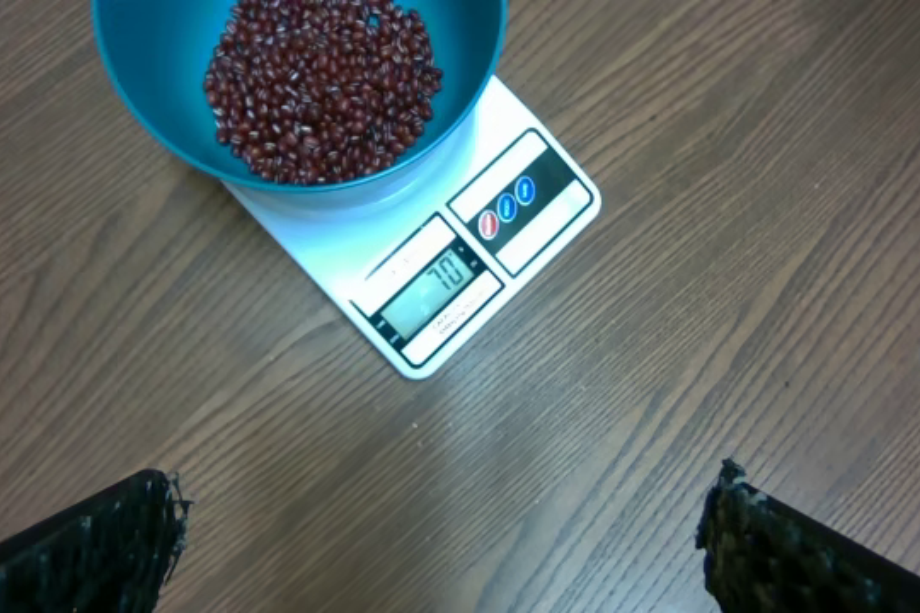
<question>In the image, to point at the blue bowl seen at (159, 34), up or down for the end effector?</question>
<answer>up</answer>
<question>Check: the white scale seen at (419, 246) lies to the left of the end effector? Reply YES or NO.</question>
<answer>YES</answer>
<question>How much does the wrist need to advance for the fingertips to be even with the white scale? [cm]</question>
<answer>21.2 centimetres</answer>
<question>Operator question: is the blue bowl on the right of the gripper? Reply YES or NO.</question>
<answer>NO</answer>
<question>How far ahead of the fingertips, along the gripper's axis, is the blue bowl? [cm]</question>
<answer>20.9 centimetres</answer>
